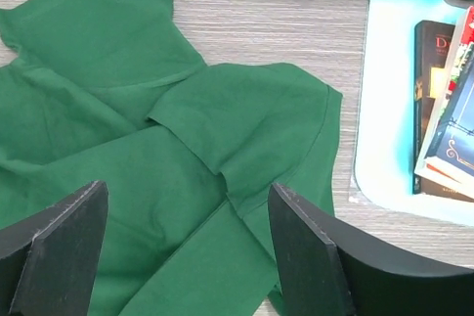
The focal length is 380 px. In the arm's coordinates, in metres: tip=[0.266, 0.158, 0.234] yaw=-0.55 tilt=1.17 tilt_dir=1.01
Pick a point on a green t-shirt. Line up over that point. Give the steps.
Green t-shirt: pixel (106, 96)
Going straight down, the gripper lands at: (185, 232)
Gap right in the image ≈ -0.083 m
Gap up in the image ≈ 0.137 m
Image right, in the arm's axes = (cos(yaw), sin(yaw)) = (cos(-0.55), sin(-0.55)) = (0.853, -0.523)
Image up, in the arm's axes = (-sin(yaw), cos(yaw)) = (0.523, 0.853)
Move = gap right × image right + gap up × image up = -0.083 × (0.853, -0.523) + 0.137 × (0.523, 0.853) = (0.001, 0.160) m
Target = tip + move = (0.266, 0.158) + (0.001, 0.160) = (0.267, 0.318) m
Length of the move = √(0.001² + 0.160²) = 0.160 m
Already lined up (within 0.02 m)? 0.160 ≥ 0.02, so no
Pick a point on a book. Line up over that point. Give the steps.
Book: pixel (466, 148)
Going straight down, the gripper lands at: (185, 232)
Gap right in the image ≈ 0.255 m
Gap up in the image ≈ 0.074 m
Image right, in the arm's axes = (cos(yaw), sin(yaw)) = (cos(-0.55), sin(-0.55)) = (0.853, -0.523)
Image up, in the arm's axes = (-sin(yaw), cos(yaw)) = (0.523, 0.853)
Move = gap right × image right + gap up × image up = 0.255 × (0.853, -0.523) + 0.074 × (0.523, 0.853) = (0.256, -0.070) m
Target = tip + move = (0.266, 0.158) + (0.256, -0.070) = (0.522, 0.088) m
Length of the move = √(0.256² + (-0.070)²) = 0.265 m
Already lined up (within 0.02 m)? 0.265 ≥ 0.02, so no
